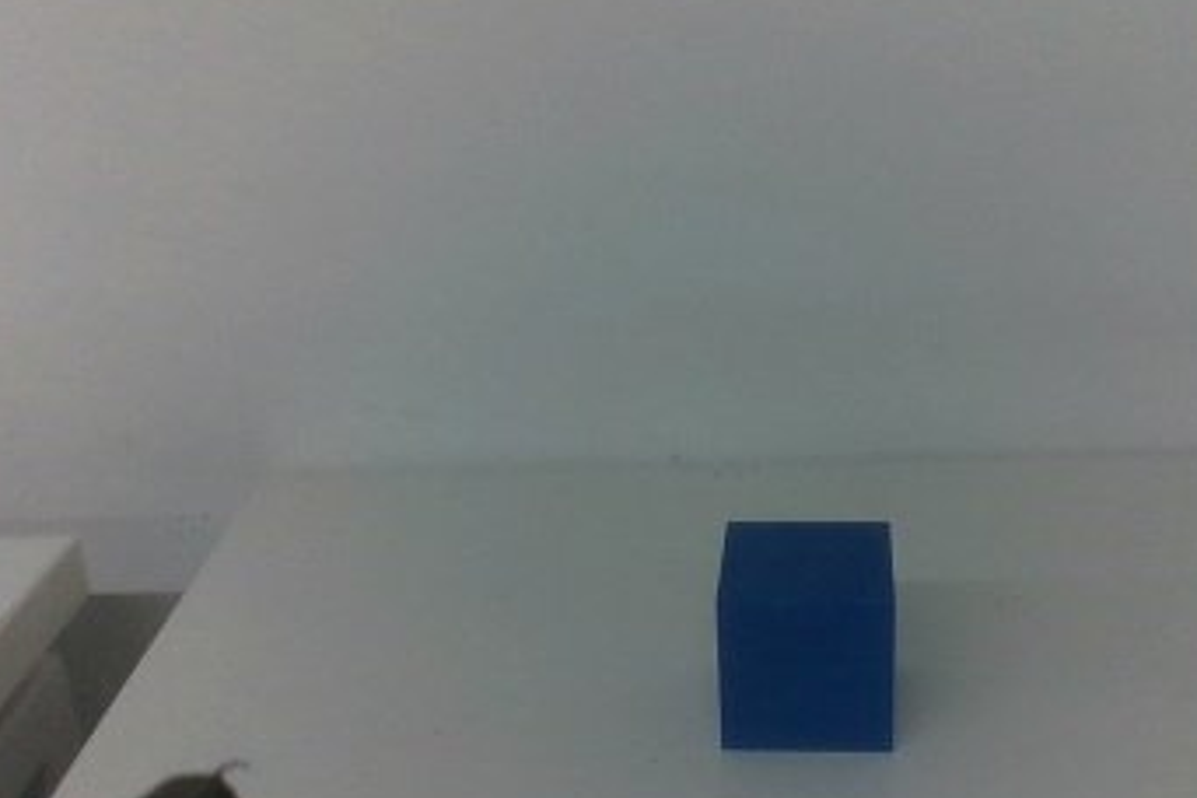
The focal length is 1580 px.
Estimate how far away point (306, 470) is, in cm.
64.6
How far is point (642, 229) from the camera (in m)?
0.595
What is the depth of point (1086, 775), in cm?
43.9
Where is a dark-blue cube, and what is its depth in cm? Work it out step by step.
Position in the image: (806, 635)
Opposite edges: (805, 523), (805, 750)
Apparent size = 750 - 523 = 227 px
True size ≈ 6.7 cm
Depth = focal length · true size / apparent size = 1580 · 6.7 / 227 = 46.6 cm
